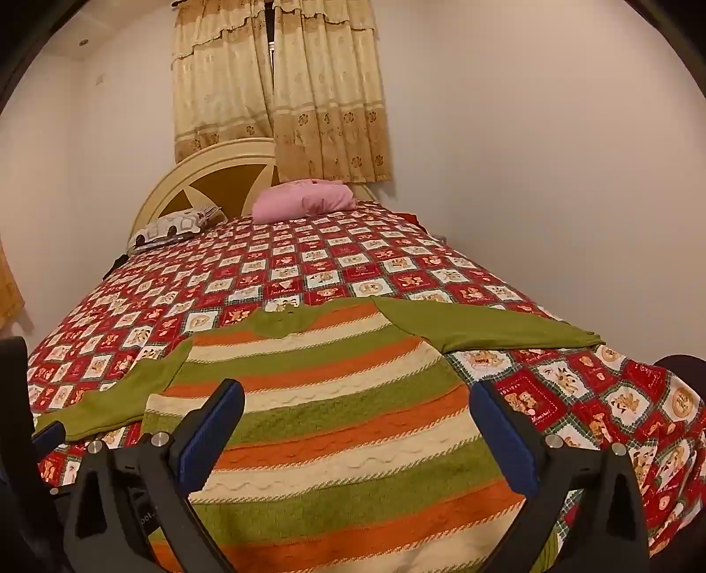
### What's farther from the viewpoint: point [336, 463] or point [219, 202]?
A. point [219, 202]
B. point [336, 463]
A

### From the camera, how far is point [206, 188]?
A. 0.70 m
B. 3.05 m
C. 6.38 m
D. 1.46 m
D

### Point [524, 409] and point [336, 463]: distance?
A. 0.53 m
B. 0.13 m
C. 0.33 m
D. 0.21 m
D

